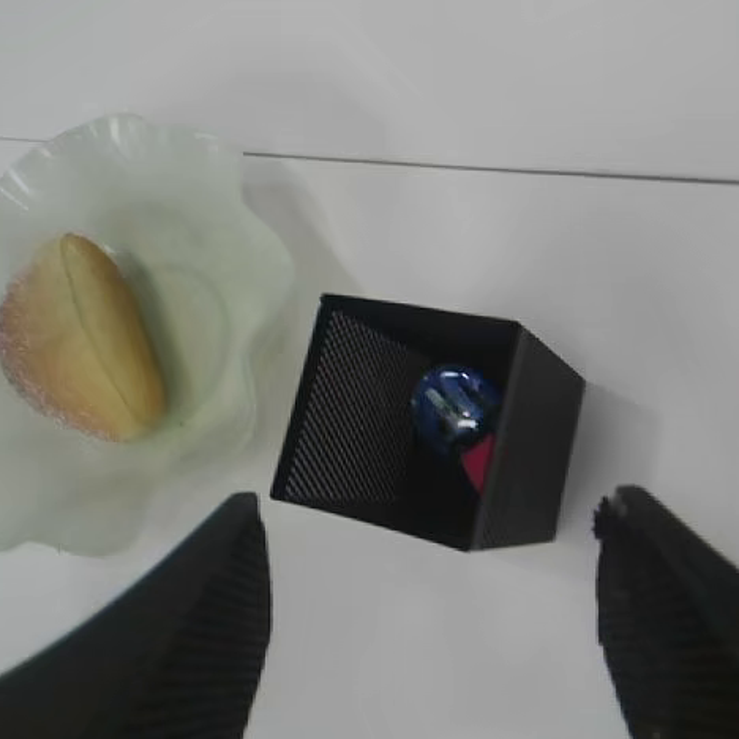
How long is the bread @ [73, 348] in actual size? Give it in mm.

Lengthwise, the bread @ [73, 348] comes in at around 100 millimeters.

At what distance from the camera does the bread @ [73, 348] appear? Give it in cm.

The camera sees the bread @ [73, 348] at a depth of 37.2 centimeters.

